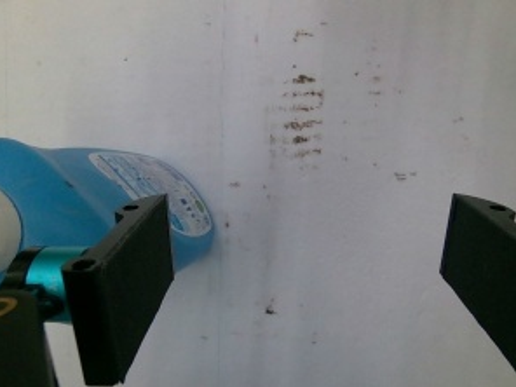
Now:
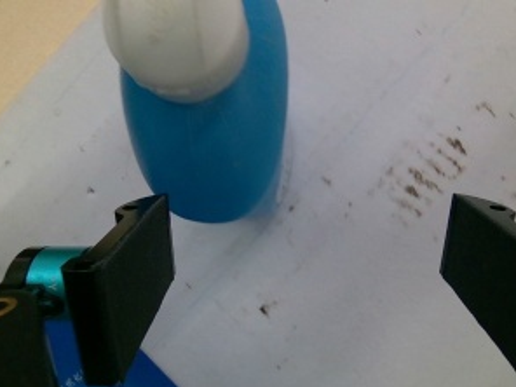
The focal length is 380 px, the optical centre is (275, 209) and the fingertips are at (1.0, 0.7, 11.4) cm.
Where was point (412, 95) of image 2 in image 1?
[241, 72]
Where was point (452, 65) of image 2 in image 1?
[251, 24]
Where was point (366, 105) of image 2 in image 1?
[216, 107]
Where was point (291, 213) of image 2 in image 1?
[230, 227]
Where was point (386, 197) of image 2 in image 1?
[285, 160]
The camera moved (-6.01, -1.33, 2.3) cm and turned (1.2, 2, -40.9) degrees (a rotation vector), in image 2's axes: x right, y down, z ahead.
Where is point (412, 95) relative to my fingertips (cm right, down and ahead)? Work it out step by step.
Same point in image 1: (241, 72)
Lens distortion: small
Without the rotation = (241, 72) rotated by (-1.2, -2, 40.9) degrees = (324, 87)
Disparity in x = 324 − 412 = -88 px
Pixels from centre = 324 − 275 = 49 px
Depth = (focal length × move right − pixels from centre × move ahead) ÷ disparity = (380 × (-6.01) − 49 × 2.3) ÷ (-88) = (-2283.8 − 112.7) ÷ (-88) = -2396.5 ÷ (-88) = 27.2 cm
Right of the camera = (x − centre x) × depth ÷ focal length = (412 − 275) × 27.2 ÷ 380 = 9.8 cm
Down from the camera = (y − centre y) × depth ÷ focal length = (95 − 209) × 27.2 ÷ 380 = -8.2 cm
Offset = (right, down, depth) − fingertips = (9.8, -8.2, 27.2) − (1.0, 0.7, 11.4) = (8.8, -8.9, 15.8) cm
Between the fingers? no
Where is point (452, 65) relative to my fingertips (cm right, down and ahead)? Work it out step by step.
Same point in image 1: (251, 24)
Lens distortion: small
Without the rotation = (251, 24) rotated by (-1.2, -2, 40.9) degrees = (362, 58)
Disparity in x = 362 − 452 = -90 px
Pixels from centre = 362 − 275 = 87 px
Depth = (focal length × move right − pixels from centre × move ahead) ÷ disparity = (380 × (-6.01) − 87 × 2.3) ÷ (-90) = (-2283.8 − 200.1) ÷ (-90) = -2483.9 ÷ (-90) = 27.6 cm
Right of the camera ≈ 13.0 cm
Down from the camera ≈ -10.6 cm
Offset = (right, down, depth) − fingertips = (13.0, -10.6, 27.6) − (1.0, 0.7, 11.4) = (12.0, -11.3, 16.2) cm
Between the fingers? no
